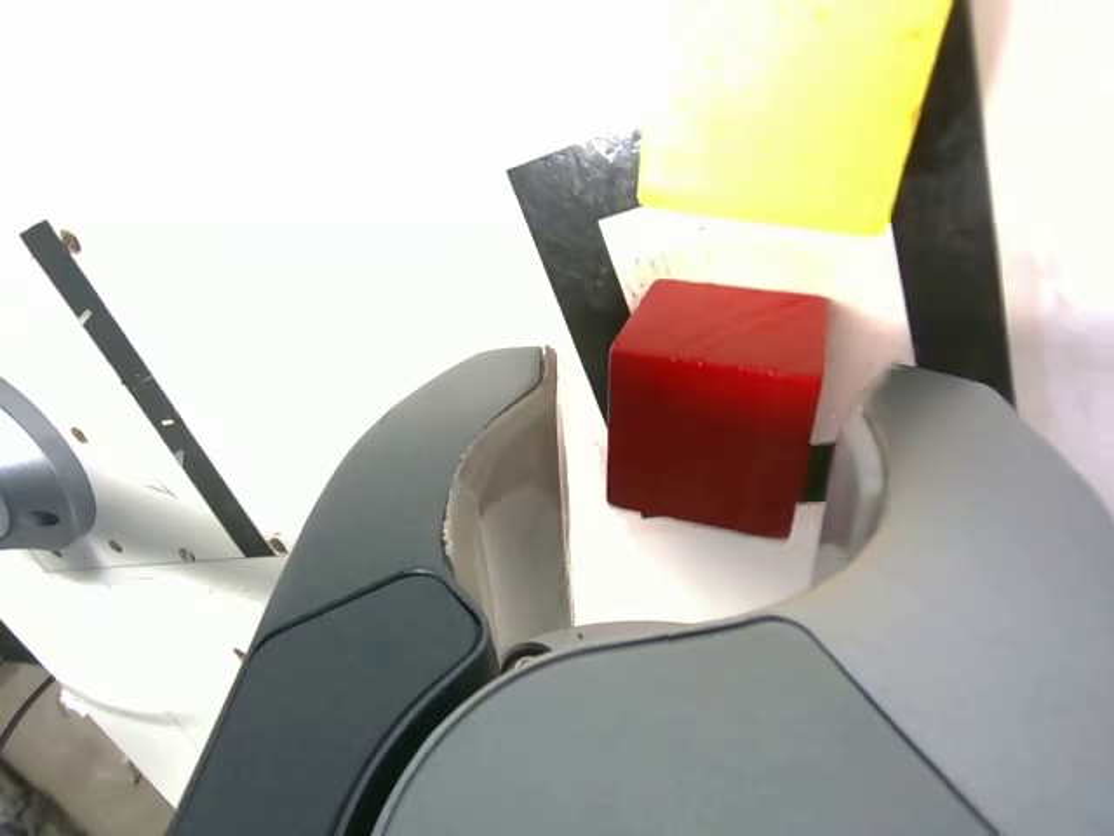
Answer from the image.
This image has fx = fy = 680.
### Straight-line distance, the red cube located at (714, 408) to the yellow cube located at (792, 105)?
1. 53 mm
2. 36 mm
1. 53 mm

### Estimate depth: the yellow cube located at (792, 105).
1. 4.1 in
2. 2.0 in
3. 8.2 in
1. 4.1 in

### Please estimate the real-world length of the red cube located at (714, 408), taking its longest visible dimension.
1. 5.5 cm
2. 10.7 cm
1. 5.5 cm

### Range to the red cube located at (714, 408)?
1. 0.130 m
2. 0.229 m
1. 0.130 m

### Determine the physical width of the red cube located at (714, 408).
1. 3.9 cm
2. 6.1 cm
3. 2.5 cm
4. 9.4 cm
1. 3.9 cm

